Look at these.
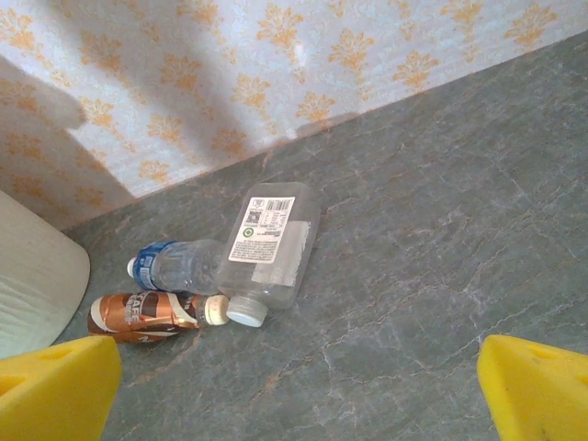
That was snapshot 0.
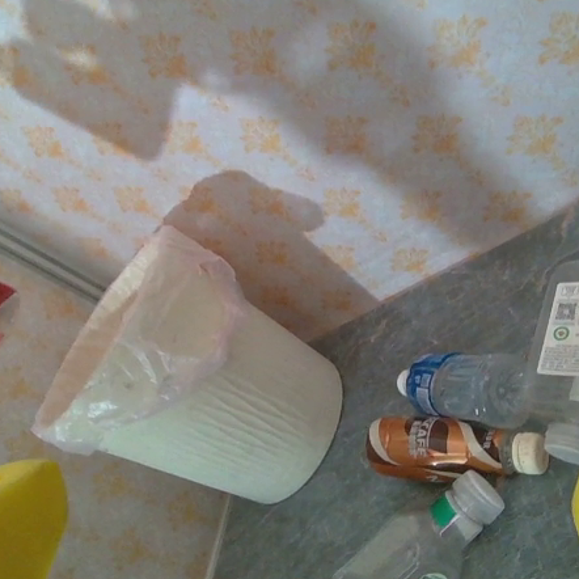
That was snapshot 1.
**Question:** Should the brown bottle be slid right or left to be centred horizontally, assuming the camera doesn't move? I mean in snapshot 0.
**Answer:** right

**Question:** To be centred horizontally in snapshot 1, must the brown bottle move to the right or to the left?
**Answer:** left

